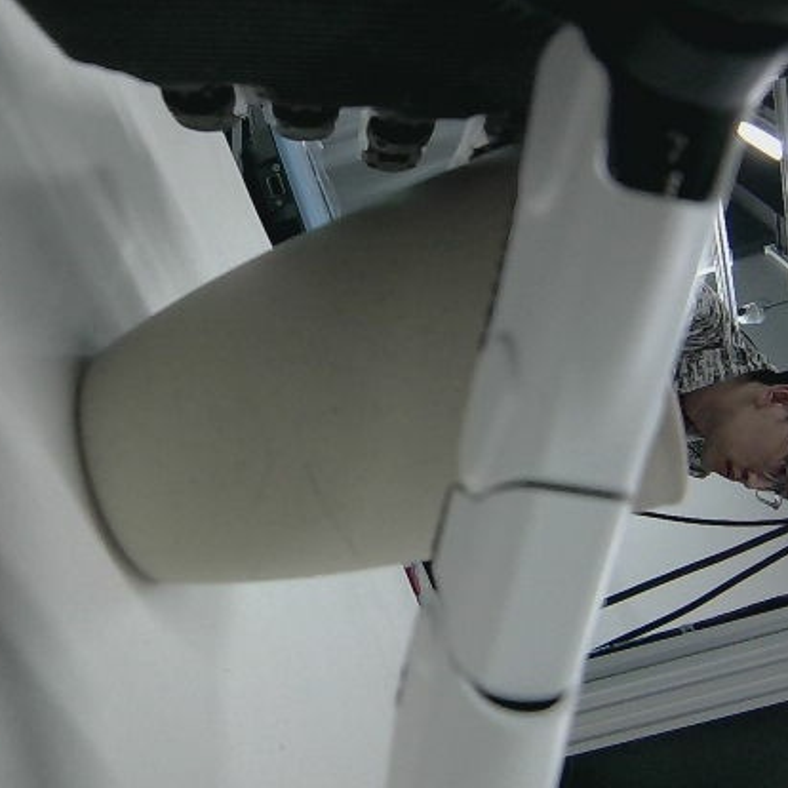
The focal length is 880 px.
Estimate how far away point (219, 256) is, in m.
0.348
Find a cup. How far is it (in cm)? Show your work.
Location: (307, 391)
Edge pixels: (269, 251), (405, 561)
Size in pixels = √((405 - 269)² + (561 - 251)²) = 339 px
True size ≈ 6.3 cm
Depth = focal length × true size / size in pixels = 880 × 6.3 / 339 = 16.4 cm
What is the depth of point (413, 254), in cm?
14.8
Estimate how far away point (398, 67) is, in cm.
9.0
